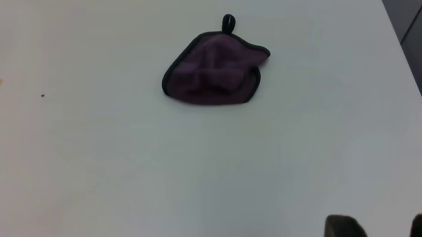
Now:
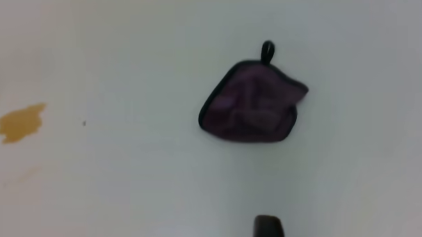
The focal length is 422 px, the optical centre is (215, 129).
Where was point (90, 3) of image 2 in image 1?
out of view
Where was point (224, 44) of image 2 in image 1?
[186, 22]
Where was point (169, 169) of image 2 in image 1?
[133, 132]
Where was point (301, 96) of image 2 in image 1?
[263, 59]
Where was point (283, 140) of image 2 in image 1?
[247, 101]
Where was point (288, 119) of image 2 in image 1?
[251, 80]
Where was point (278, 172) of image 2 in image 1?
[245, 130]
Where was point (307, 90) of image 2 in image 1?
[269, 54]
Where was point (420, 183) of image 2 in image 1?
[386, 133]
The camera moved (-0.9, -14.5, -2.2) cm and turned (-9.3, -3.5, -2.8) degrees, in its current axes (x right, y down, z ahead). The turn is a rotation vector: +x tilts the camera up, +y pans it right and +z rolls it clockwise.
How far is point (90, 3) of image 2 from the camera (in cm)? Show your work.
In image 1: out of view, so can't triangulate
Depth by eye: about 69.1 cm
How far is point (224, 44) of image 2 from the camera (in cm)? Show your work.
In image 1: (186, 22)
Lens distortion: small
Without the rotation = (186, 22) rotated by (9.3, 3.5, 2.8) degrees = (218, -55)
Shift in y = -55 - 44 = -99 px
Pixels from centre = -55 - 129 = -184 px
Depth = (focal length * move down - pixels from centre * move ahead) / shift = (422 * (-14.5) - (-184) * (-2.2)) / (-99) = (-6119 - 404.8) / (-99) = -6523.8 / (-99) = 65.9 cm
